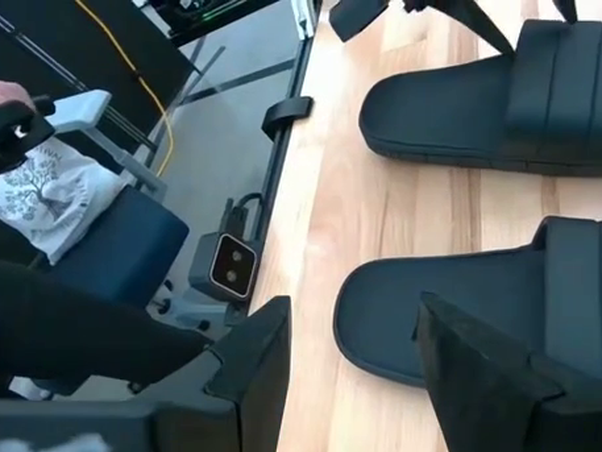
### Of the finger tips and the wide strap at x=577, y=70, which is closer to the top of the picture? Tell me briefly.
The wide strap at x=577, y=70 is nearer the top of the picture than the finger tips.

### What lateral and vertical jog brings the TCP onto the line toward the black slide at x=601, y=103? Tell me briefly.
Correction is 14.9 cm right and 4.4 cm up.

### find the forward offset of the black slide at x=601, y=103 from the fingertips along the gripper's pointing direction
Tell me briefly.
Around 14.8 cm forward.

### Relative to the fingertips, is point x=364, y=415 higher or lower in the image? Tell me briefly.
Point x=364, y=415 is lower in the image.

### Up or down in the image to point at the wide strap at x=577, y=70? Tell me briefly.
Needs to go up.

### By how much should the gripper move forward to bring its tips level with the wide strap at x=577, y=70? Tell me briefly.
Roughly 16.4 cm.

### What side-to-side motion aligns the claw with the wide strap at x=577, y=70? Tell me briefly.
It comes to 14.1 cm right.

